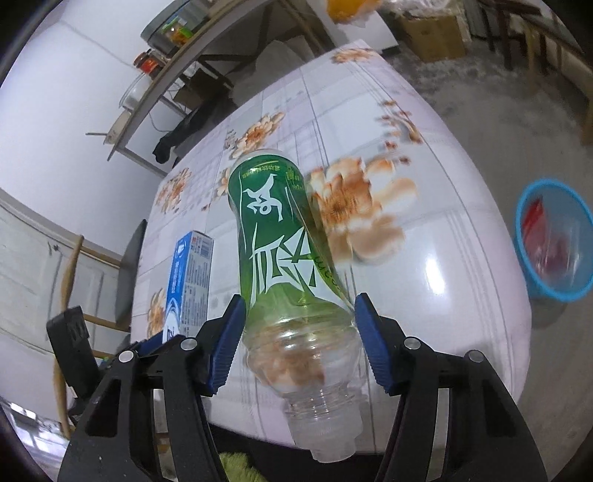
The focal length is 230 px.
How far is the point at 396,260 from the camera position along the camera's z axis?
0.445ft

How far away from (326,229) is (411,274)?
7.3cm

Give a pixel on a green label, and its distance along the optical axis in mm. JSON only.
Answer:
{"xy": [285, 259], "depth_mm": 118}

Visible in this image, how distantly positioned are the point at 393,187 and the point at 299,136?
0.14 meters

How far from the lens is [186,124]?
0.90 meters

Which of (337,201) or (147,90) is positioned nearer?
(337,201)

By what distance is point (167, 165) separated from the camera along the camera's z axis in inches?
39.86

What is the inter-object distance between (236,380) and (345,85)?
354 mm

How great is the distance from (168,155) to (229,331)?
1224 millimetres

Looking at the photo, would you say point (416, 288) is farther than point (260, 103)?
No

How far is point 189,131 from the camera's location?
884mm

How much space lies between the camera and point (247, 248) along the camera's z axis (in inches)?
5.19

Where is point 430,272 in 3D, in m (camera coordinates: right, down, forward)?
(0.077, 0.016, 0.120)

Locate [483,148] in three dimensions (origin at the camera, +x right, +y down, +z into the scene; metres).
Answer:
(0.618, -0.327, 0.539)

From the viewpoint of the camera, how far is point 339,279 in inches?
6.02

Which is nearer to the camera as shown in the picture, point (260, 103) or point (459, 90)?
point (260, 103)

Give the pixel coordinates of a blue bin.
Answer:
[556,241]

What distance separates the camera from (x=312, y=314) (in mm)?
98

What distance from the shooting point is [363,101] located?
0.695ft
